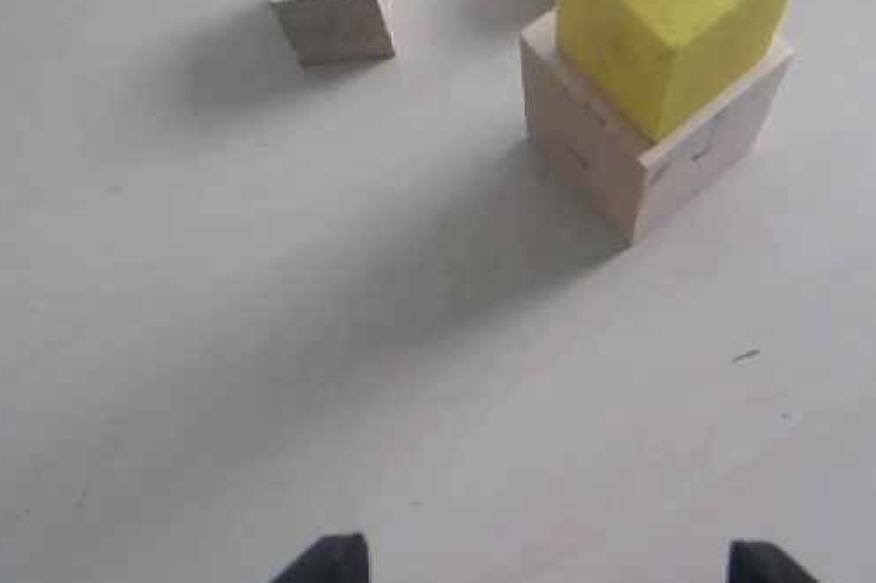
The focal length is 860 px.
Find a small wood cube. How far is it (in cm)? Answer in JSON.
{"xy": [332, 25], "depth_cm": 41.6}
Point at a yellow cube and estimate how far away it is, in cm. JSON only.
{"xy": [664, 51], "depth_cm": 28.9}
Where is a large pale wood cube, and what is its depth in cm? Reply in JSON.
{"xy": [638, 181], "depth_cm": 35.4}
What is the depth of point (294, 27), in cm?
41.4
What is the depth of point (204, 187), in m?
0.43
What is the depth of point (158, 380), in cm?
40.5
